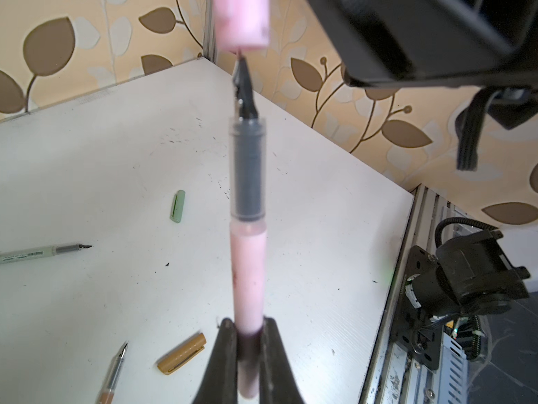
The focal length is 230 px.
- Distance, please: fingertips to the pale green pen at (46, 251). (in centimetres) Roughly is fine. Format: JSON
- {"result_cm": 34}
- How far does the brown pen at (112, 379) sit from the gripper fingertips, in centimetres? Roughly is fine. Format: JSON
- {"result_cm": 25}
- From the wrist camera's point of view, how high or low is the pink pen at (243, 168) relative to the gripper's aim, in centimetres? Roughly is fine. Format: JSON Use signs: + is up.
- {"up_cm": 7}
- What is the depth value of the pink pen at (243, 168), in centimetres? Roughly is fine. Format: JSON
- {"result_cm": 7}
